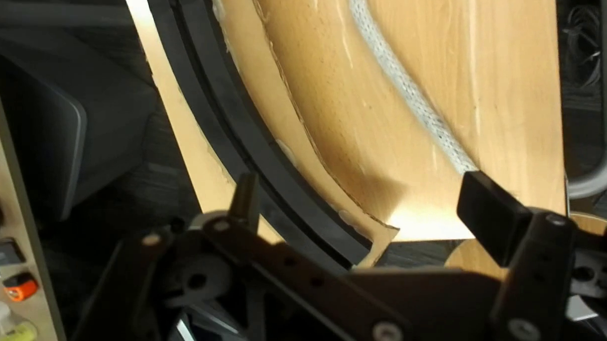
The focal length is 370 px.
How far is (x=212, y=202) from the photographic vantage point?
535 mm

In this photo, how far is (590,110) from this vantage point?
0.37 m

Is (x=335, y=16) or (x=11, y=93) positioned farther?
(x=11, y=93)

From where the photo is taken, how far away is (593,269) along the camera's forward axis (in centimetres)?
10.8

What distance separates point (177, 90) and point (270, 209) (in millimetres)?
215

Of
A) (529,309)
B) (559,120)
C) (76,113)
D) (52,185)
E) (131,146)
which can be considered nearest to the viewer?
(529,309)

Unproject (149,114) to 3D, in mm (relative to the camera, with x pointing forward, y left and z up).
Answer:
(1595, 674, 245)

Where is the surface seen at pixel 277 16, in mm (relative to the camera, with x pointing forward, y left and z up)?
(412, 29, 174)

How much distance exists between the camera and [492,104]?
0.37 metres

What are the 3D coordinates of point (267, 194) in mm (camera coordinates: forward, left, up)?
(403, 40, -27)

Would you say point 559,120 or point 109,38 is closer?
point 559,120

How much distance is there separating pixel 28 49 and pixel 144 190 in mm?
735

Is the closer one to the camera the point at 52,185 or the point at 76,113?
the point at 76,113

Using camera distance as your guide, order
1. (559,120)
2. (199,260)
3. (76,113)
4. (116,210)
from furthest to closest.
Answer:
1. (116,210)
2. (76,113)
3. (559,120)
4. (199,260)

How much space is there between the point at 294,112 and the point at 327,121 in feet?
0.21

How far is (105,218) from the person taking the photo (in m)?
1.94

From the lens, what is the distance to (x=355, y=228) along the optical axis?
1.309 ft

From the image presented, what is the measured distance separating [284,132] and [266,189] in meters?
0.07

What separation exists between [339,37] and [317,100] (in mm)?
74

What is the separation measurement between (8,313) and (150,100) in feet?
3.03

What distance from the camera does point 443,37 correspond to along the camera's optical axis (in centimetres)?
36.4

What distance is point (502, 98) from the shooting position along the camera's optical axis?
14.33 inches

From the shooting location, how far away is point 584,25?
1.099 feet
